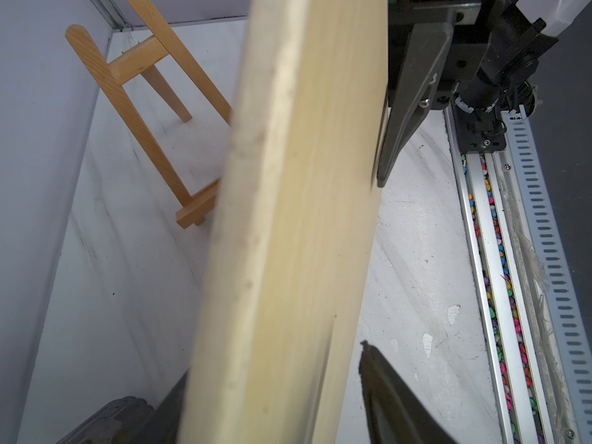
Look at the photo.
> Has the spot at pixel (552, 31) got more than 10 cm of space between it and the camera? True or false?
True
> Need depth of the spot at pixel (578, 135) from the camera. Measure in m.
It's about 0.420 m away.
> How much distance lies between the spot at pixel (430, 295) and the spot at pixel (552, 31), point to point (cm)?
I get 34.8 cm.
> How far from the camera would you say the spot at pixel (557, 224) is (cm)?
39.1 cm.
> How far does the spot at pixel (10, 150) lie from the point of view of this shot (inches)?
I'd estimate 16.1 in.
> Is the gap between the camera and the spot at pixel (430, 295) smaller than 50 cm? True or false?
True
